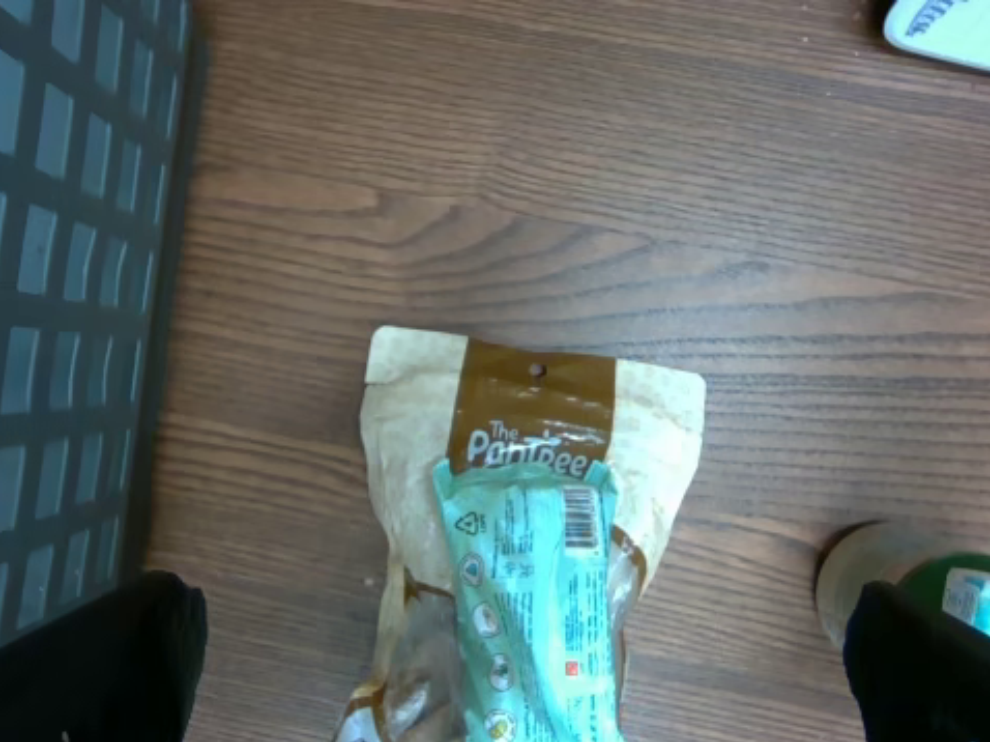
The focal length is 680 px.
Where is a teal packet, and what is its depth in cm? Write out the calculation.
Pixel: (527, 517)
Edges: (456, 605), (607, 600)
Size in the image = sqrt((607 - 456)**2 + (605 - 600)**2) = 151 px
Physical size ~ 6.0 cm
Depth = focal length * physical size / size in the image = 680 * 6.0 / 151 = 27.0 cm
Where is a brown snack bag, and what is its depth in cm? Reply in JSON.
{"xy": [477, 403], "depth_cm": 29.2}
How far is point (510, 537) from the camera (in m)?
0.26
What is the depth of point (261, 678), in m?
0.32
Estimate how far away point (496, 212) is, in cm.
31.6
